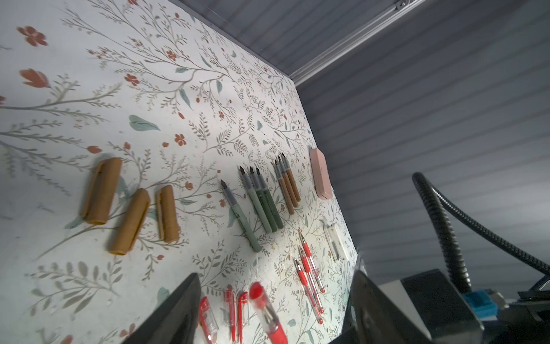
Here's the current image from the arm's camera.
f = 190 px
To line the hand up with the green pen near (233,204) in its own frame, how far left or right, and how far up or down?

Go 6.2 cm left and 8.5 cm down.

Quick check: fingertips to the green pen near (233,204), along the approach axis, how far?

The green pen near (233,204) is 17.7 cm ahead.

